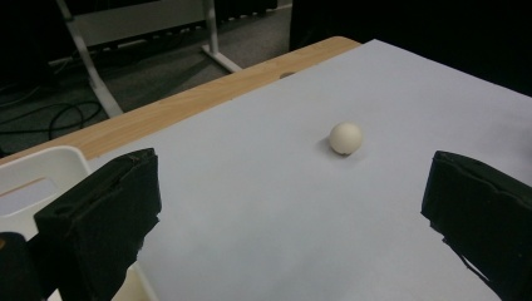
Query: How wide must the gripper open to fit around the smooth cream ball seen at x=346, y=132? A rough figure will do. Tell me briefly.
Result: Roughly 38 mm.
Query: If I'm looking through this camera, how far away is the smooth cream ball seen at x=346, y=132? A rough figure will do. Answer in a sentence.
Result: I'd say 323 mm.
